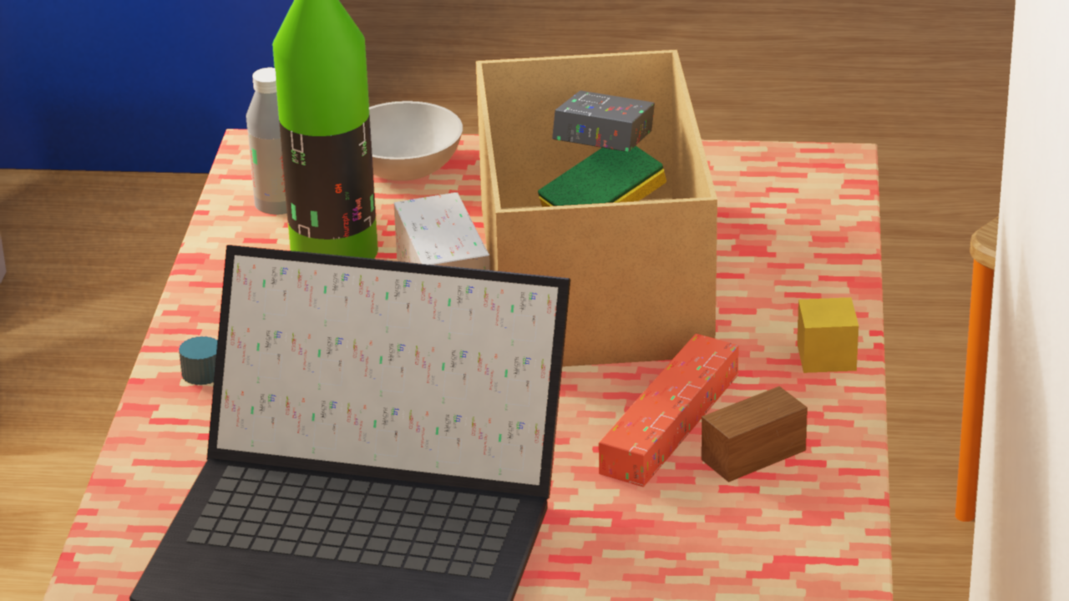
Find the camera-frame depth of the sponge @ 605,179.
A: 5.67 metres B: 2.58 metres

B

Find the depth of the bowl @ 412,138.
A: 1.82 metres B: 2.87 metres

B

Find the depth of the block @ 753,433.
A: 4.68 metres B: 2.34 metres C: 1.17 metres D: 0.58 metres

B

